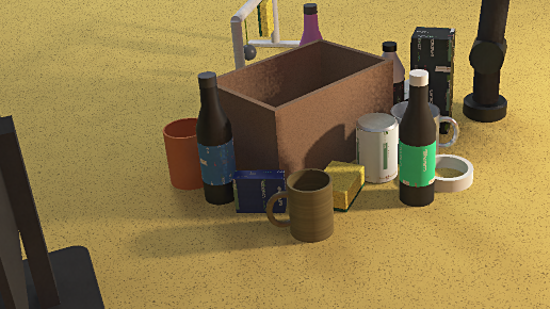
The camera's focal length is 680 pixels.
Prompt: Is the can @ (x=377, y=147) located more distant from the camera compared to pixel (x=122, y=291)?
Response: Yep

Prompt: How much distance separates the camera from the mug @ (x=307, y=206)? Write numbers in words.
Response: One hundred four centimetres

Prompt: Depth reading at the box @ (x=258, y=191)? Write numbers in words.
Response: One hundred thirteen centimetres

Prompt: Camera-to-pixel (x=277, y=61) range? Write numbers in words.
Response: One hundred thirty-three centimetres

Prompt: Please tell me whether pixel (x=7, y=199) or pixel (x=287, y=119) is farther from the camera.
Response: Pixel (x=287, y=119)

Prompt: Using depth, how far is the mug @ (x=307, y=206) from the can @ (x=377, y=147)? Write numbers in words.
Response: Twenty centimetres

